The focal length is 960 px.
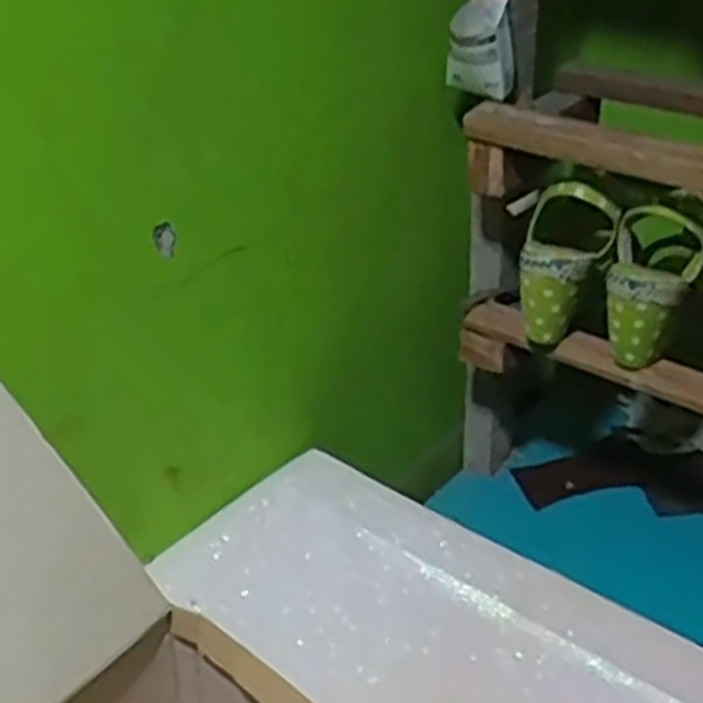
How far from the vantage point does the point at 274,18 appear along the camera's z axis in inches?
30.88

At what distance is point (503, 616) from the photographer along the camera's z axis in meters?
0.731

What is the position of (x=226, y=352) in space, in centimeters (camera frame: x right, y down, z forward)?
(-10.5, 0.1, 81.0)

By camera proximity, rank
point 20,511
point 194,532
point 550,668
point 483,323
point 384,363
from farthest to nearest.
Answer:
1. point 384,363
2. point 483,323
3. point 194,532
4. point 550,668
5. point 20,511

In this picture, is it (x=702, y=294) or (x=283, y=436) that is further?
(x=283, y=436)

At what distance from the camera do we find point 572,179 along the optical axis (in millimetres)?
818

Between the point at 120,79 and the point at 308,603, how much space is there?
16.38 inches

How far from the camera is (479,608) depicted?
2.423 ft

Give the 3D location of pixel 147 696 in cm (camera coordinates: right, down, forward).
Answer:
(-14.1, 23.9, 66.9)

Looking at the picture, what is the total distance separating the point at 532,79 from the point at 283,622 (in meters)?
0.556

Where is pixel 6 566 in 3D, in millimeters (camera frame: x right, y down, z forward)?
(-206, 128, 580)

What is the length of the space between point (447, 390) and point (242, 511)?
369 mm

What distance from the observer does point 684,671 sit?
68.4cm

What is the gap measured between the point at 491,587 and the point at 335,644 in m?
0.130

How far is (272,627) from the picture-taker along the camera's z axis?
74.3 centimetres

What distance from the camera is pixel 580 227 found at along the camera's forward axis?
0.944 m

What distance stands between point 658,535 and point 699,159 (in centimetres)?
45.0

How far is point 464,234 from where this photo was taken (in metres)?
1.049

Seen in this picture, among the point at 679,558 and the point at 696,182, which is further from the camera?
the point at 679,558

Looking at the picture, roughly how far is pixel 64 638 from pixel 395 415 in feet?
1.848

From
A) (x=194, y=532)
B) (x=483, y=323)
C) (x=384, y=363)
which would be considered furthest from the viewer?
(x=384, y=363)

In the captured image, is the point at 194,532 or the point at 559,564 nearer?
the point at 194,532

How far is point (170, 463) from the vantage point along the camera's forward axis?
79.2cm
